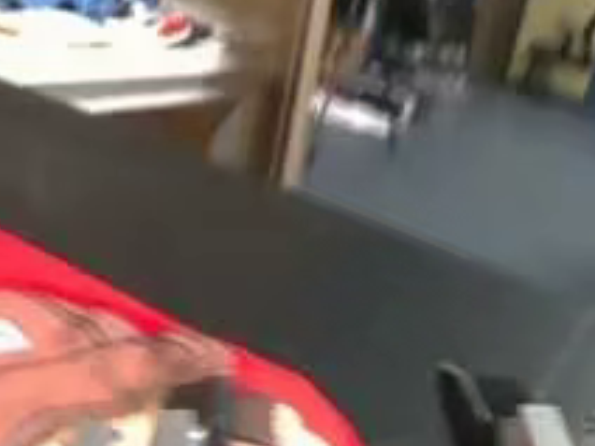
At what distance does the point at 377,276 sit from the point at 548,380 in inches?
4.59

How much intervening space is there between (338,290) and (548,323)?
0.118m

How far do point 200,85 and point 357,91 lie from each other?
418.0 centimetres

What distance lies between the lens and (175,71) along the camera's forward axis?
1.054 metres

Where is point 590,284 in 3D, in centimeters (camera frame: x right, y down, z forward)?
(104.0, 21.6, 328.6)

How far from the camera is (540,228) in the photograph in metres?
3.817

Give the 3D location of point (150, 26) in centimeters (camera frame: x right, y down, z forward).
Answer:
(-17.4, -23.3, 108.6)

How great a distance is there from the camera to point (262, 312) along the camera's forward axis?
438 mm

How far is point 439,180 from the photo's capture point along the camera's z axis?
421.1 centimetres

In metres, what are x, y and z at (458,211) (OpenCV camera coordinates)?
(0.661, -0.049, 3.789)

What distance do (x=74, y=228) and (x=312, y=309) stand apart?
0.134m

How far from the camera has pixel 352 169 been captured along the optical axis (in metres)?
4.038

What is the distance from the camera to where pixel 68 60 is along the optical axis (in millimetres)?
933

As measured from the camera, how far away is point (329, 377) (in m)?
0.394

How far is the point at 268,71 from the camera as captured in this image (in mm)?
1255

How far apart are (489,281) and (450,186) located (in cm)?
366.0

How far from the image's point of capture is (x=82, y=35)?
0.967m
